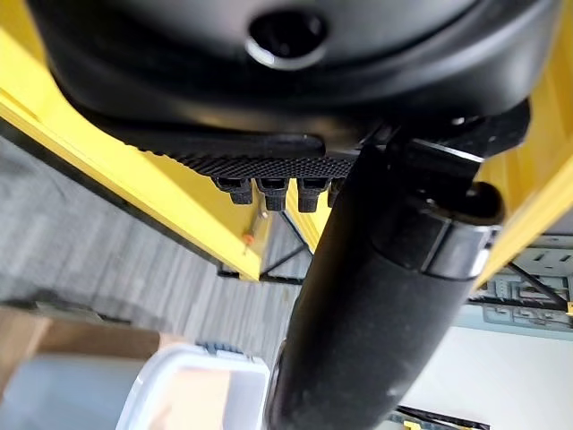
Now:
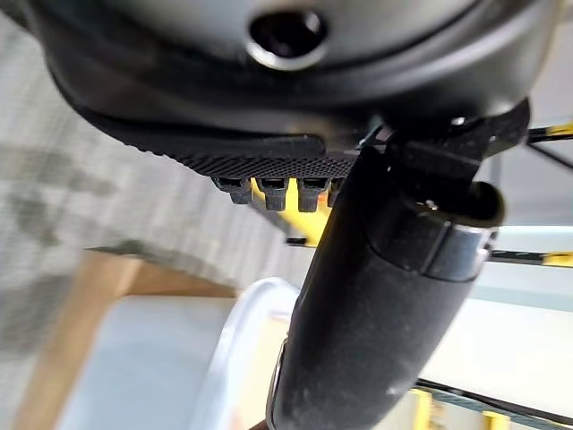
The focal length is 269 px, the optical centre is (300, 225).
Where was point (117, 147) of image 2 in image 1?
[33, 197]
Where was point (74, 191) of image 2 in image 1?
out of view
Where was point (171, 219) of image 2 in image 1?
[90, 264]
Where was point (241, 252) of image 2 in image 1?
[168, 289]
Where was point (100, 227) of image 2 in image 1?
[10, 278]
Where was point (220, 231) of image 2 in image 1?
[146, 271]
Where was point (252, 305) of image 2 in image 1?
[151, 368]
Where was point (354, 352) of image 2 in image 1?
on the gripper
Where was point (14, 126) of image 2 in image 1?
out of view
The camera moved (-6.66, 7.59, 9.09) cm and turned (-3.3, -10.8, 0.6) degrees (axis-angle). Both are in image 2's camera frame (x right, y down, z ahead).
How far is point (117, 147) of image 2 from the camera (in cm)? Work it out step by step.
Same point in image 1: (33, 197)
Lens distortion: small
With the camera's turn undone = (33, 197) rotated by (3.3, 10.8, -0.6) degrees = (117, 189)
Parallax in y = 189 - 147 = 42 px
Pixels from centre = 189 - 225 = -36 px
Depth = (focal length * move down - pixels from centre * move ahead) / parallax = (269 * 7.59 - (-36) * 9.09) / 42 = (2041.71 - (-327.24)) / 42 = 2368.95 / 42 = 56.4 cm
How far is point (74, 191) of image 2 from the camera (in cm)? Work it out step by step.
Same point in image 1: out of view, so can't triangulate
Estimated depth ≈ 51.1 cm
